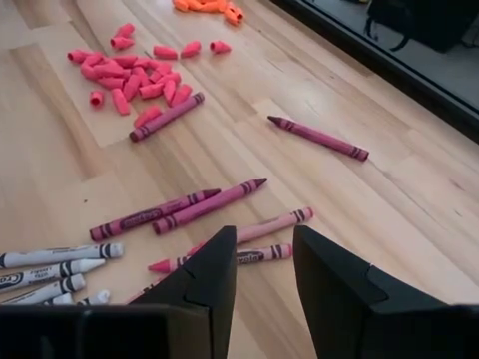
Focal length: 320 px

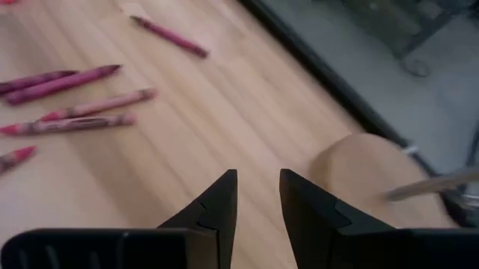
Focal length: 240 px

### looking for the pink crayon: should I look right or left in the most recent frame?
left

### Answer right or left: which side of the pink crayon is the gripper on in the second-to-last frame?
right

